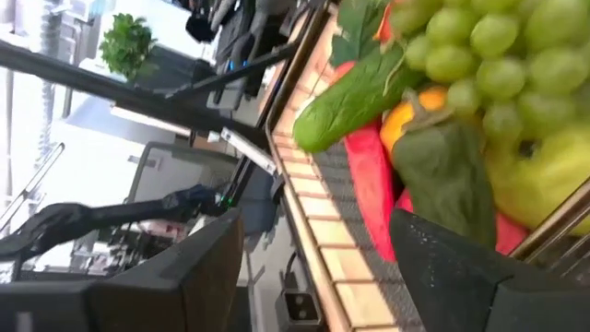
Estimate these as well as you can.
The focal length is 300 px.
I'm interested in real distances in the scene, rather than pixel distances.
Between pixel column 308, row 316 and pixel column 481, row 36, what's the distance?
33.0 cm
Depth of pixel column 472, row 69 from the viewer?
14.4 cm
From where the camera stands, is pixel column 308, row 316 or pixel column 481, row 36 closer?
pixel column 481, row 36
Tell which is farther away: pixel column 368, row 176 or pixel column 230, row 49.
pixel column 230, row 49
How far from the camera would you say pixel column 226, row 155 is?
189.0 cm
